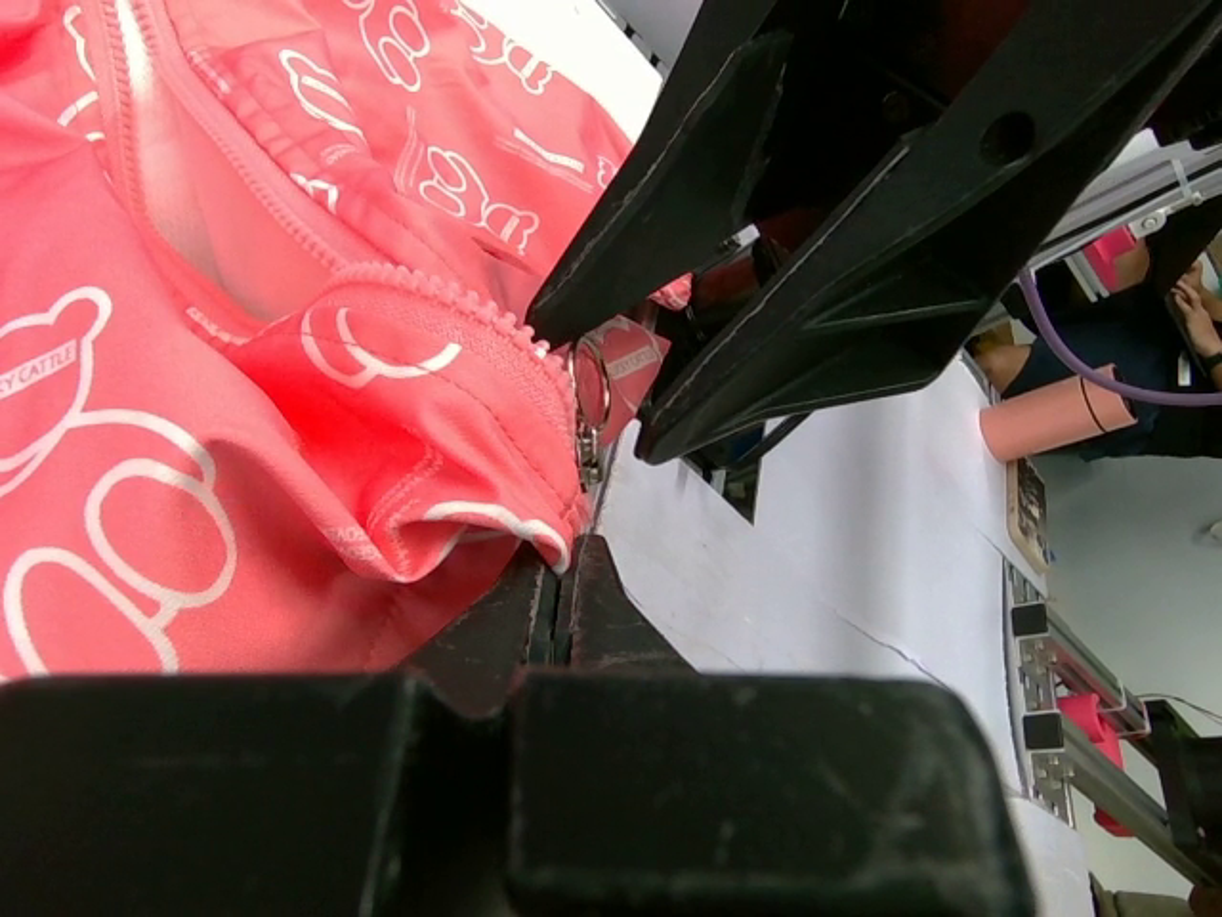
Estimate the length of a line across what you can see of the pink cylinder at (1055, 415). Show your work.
Real size ≈ 6.5 cm
Endpoints: (1046, 386), (1064, 444)
Apparent size = √((1064 - 1046)² + (444 - 386)²) = 61 px
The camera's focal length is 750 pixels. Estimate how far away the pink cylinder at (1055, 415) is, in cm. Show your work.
Depth = focal length × real size / apparent size = 750 × 6.5 / 61 = 79.9 cm
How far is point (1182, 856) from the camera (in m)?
0.74
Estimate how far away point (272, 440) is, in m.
0.12
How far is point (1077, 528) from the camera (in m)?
2.25
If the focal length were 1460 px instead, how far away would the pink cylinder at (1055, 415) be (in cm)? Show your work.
Depth = focal length × real size / apparent size = 1460 × 6.5 / 61 = 155.6 cm
